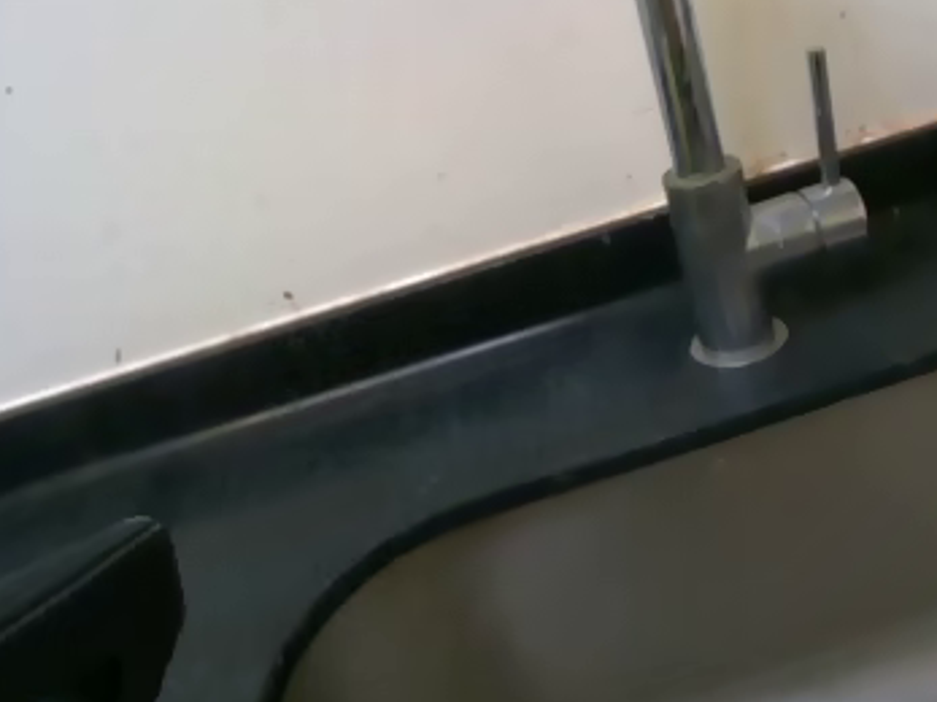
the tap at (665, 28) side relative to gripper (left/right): Right.
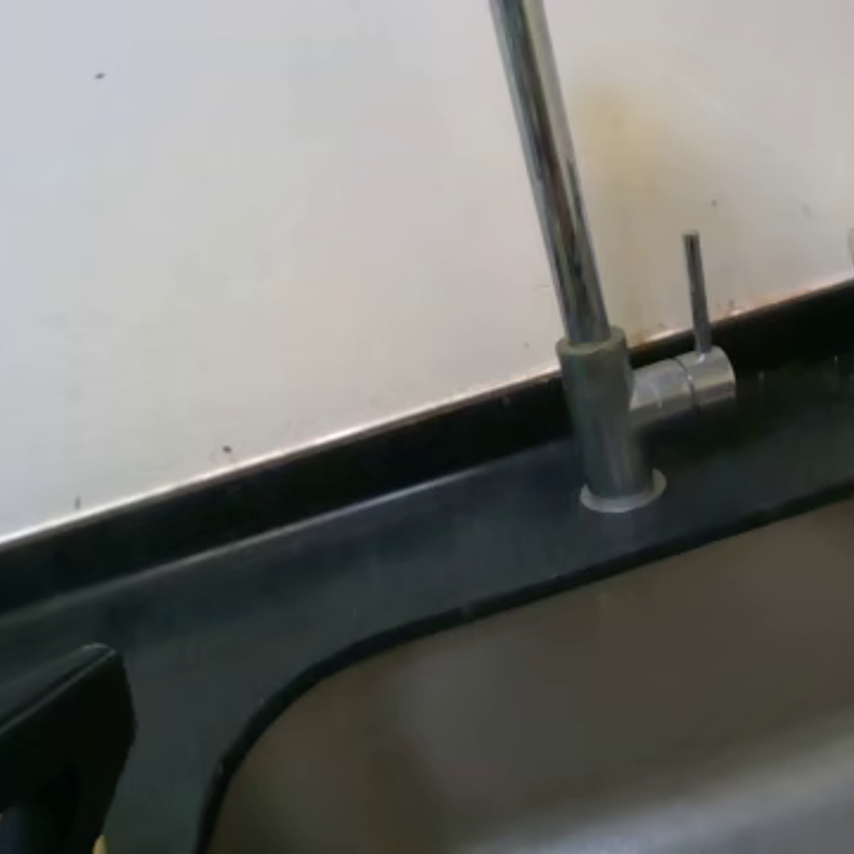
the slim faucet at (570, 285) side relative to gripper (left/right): Right.
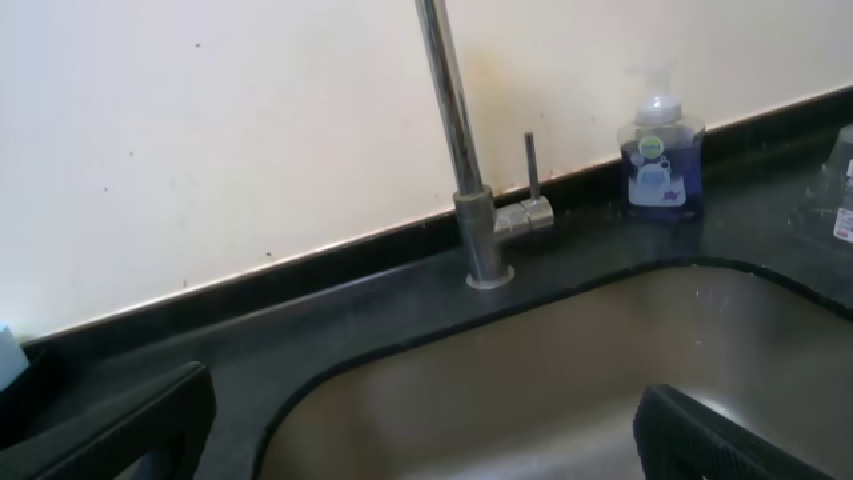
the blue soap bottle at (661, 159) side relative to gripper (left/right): Right.
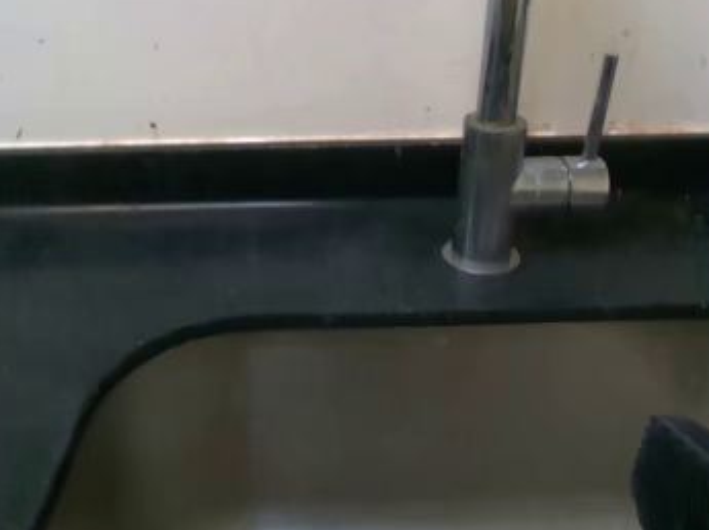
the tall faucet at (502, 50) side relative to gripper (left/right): Right.
